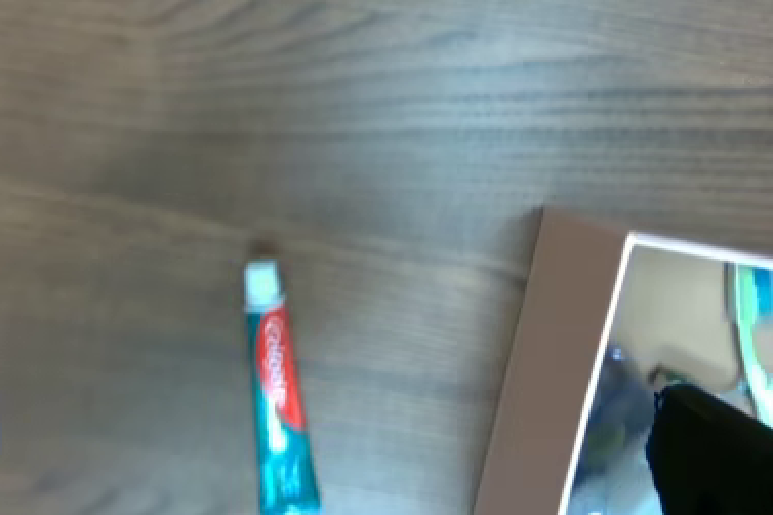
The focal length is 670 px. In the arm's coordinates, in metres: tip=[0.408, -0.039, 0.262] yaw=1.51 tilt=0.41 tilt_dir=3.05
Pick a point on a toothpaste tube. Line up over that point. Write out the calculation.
Toothpaste tube: pixel (288, 479)
Going straight down, the gripper lands at: (319, 211)
Offset right in the image ≈ -0.015 m
Offset up in the image ≈ -0.145 m
Image right, in the arm's axes = (cos(yaw), sin(yaw)) = (cos(1.51), sin(1.51)) = (0.061, 0.998)
Image up, in the arm's axes = (-sin(yaw), cos(yaw)) = (-0.998, 0.061)
Move = offset right · image right + offset up · image up = -0.015 · (0.061, 0.998) + (-0.145) · (-0.998, 0.061) = (0.144, -0.024) m
Goal = tip + move = (0.408, -0.039) + (0.144, -0.024) = (0.552, -0.063) m
Distance to move = √(0.144² + (-0.024)²) = 0.146 m
Lined up before the move (within 0.02 m)? 0.146 ≥ 0.02, so no
